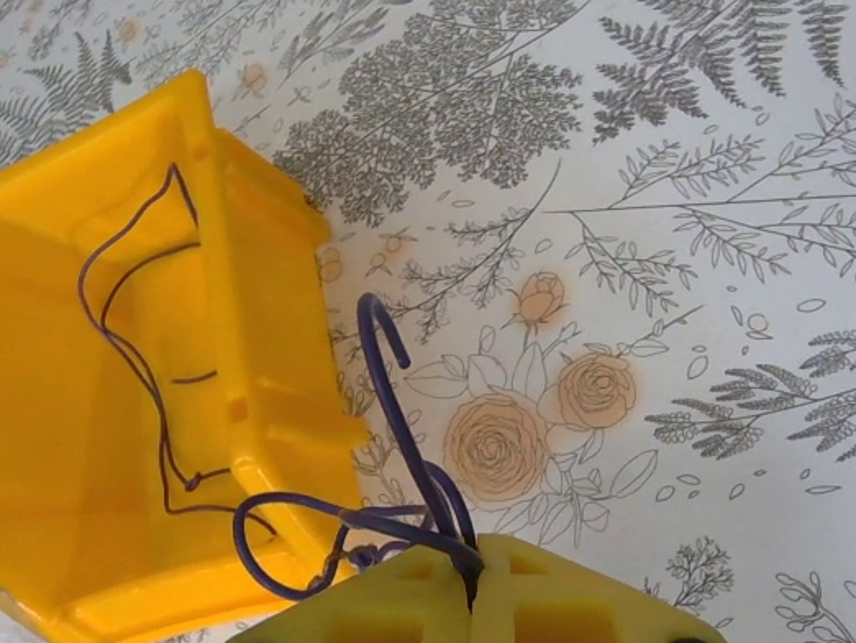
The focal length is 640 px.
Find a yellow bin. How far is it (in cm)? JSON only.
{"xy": [268, 358], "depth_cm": 20.1}
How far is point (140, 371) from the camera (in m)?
0.287
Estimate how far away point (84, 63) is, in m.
0.371
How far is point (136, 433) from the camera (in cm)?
27.6
